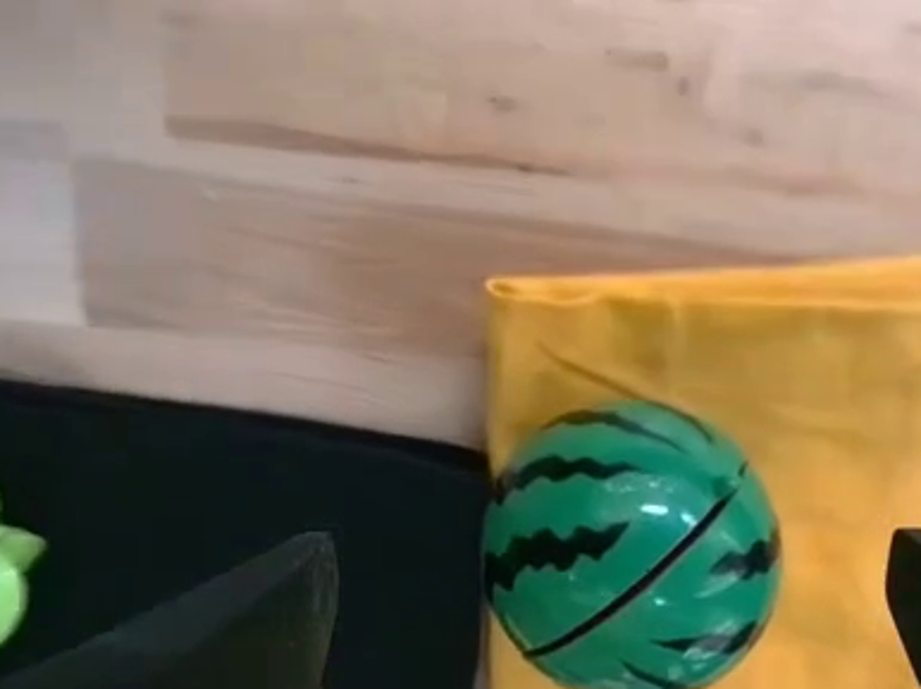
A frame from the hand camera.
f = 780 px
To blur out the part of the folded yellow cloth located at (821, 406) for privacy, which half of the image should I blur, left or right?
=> right
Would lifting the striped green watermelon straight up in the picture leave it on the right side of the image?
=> yes
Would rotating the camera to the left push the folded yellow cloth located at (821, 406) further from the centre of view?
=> yes
